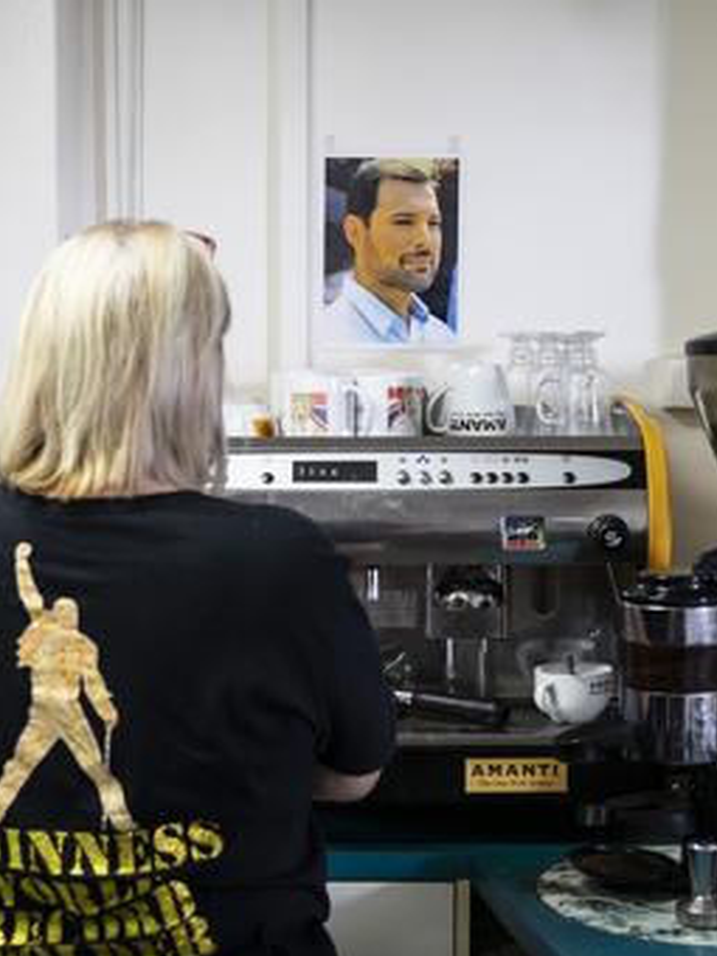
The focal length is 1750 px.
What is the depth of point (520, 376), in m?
2.867
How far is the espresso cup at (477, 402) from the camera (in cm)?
272.7
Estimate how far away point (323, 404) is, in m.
2.707
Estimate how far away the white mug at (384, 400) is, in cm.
272.9
